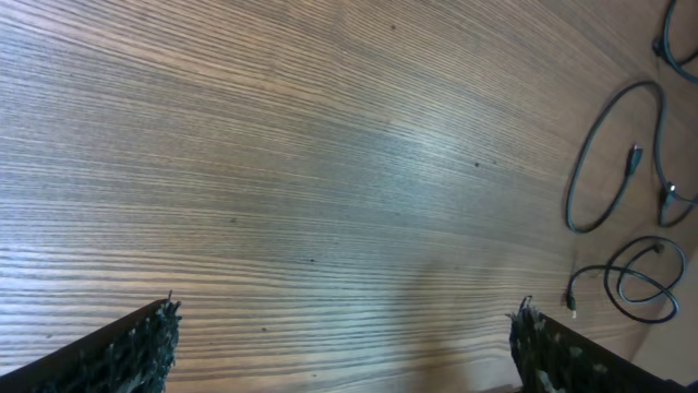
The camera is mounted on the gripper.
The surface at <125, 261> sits twenty-four centimetres from the camera.
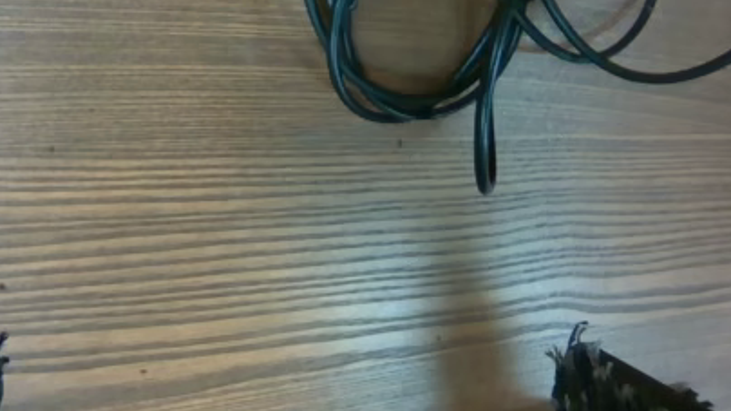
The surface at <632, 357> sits fifty centimetres from the camera.
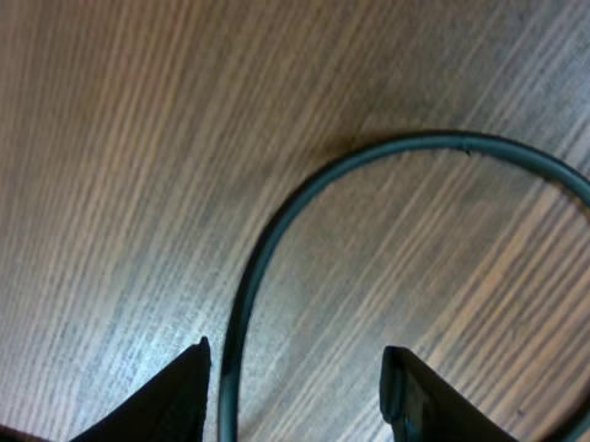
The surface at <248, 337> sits fifteen centimetres from the camera.
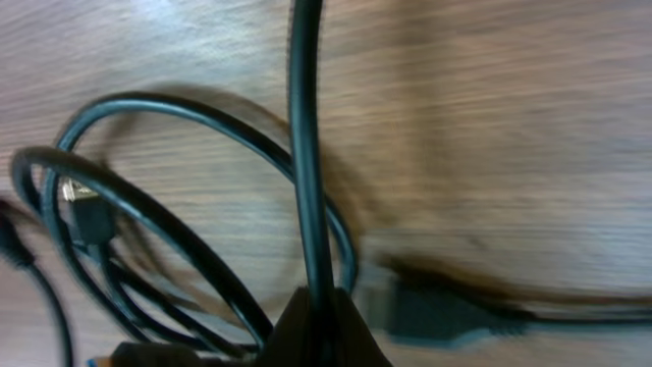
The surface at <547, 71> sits eight centimetres from the camera.
